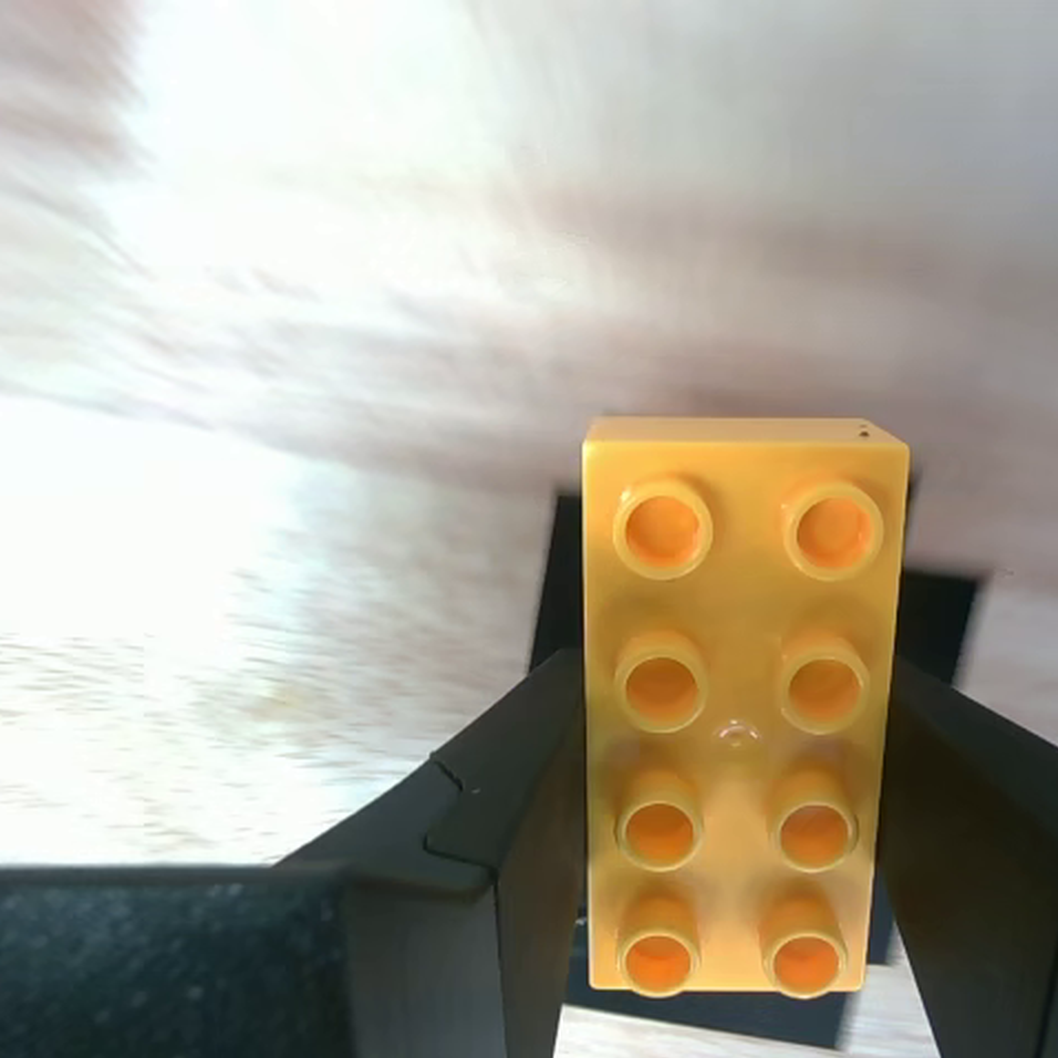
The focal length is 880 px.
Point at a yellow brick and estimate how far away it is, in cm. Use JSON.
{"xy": [740, 536], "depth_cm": 9.0}
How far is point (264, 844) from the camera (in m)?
0.152
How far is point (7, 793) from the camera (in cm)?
15.1
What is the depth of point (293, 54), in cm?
12.9
